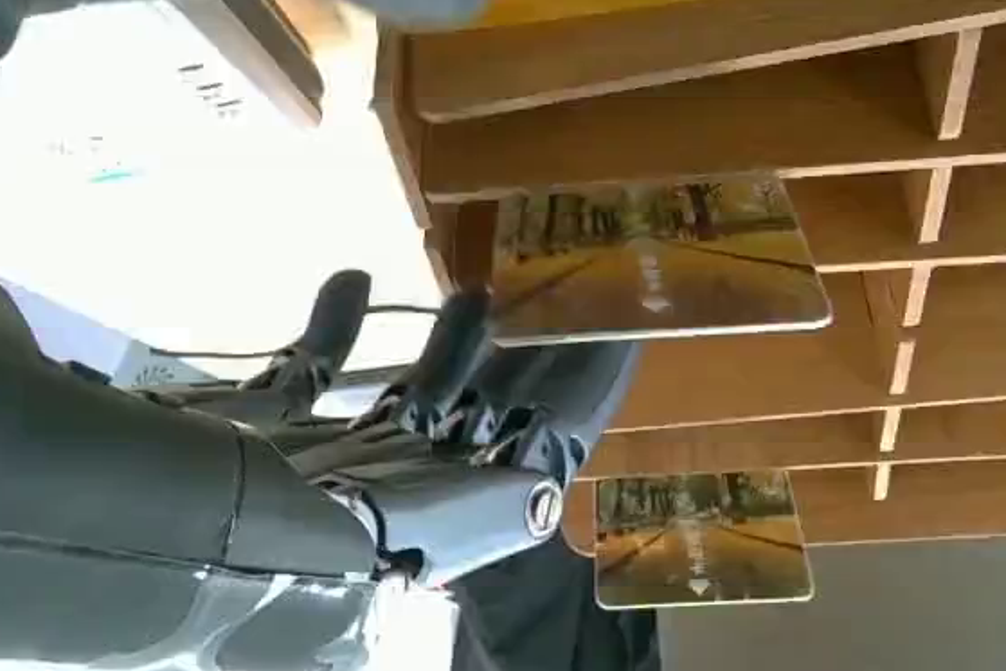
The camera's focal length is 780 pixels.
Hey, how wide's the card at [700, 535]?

~3.4 cm

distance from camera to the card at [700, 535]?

~20.9 cm

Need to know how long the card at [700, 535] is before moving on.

~5.4 cm

